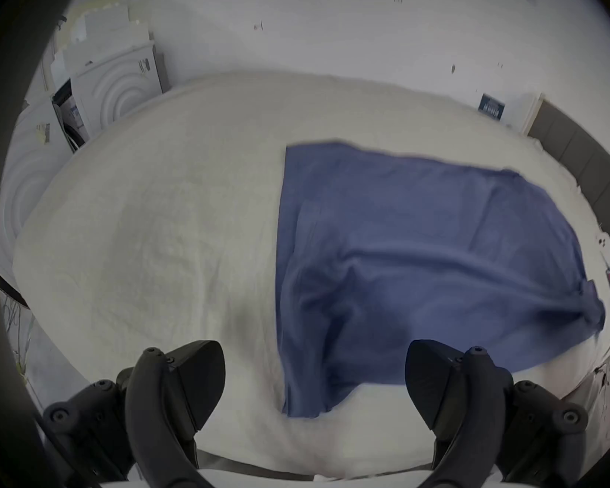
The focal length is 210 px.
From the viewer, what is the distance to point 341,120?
1.215ft

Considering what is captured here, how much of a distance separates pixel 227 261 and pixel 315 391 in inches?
5.45

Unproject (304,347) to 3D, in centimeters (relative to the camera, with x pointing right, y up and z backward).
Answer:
(-0.1, -7.6, -14.1)

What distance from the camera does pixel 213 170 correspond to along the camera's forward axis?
27.6cm

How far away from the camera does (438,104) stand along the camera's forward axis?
587 millimetres

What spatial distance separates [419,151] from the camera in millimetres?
319

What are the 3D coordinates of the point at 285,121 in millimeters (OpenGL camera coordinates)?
(-40, 236, -362)

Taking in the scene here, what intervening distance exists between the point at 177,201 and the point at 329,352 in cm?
25.2

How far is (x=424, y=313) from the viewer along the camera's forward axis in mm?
160

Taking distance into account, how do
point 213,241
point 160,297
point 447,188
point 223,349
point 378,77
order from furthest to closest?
point 378,77 → point 447,188 → point 213,241 → point 160,297 → point 223,349

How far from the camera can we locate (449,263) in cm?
18.4

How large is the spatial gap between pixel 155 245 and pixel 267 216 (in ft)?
0.447

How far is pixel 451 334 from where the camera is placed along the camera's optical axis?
149mm

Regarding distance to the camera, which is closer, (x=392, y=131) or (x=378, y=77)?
(x=392, y=131)

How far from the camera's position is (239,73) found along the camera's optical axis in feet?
2.555

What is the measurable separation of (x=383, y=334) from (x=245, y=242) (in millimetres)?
154

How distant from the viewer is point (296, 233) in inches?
8.23

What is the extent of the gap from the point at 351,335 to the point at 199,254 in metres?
0.163

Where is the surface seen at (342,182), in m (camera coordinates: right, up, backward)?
(0.047, 0.078, -0.256)

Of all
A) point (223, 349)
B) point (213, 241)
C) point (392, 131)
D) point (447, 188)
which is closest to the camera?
point (223, 349)

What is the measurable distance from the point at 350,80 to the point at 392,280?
0.881 m

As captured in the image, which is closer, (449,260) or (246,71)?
(449,260)
